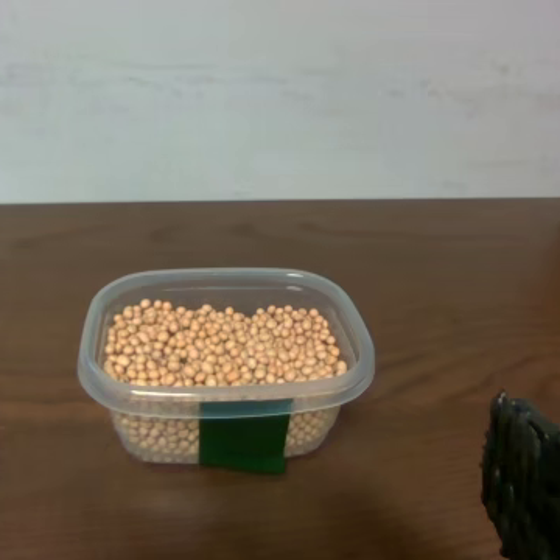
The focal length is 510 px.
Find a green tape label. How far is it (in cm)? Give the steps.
Position in the image: (240, 441)
Endpoints: (199, 436), (285, 436)
Apparent size = 285 - 199 = 86 px
Actual size ≈ 4.5 cm
Distance from the camera = focal length * actual size / apparent size = 510 * 4.5 / 86 = 26.7 cm
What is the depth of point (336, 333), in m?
0.309
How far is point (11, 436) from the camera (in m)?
0.310
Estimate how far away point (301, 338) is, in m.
0.312
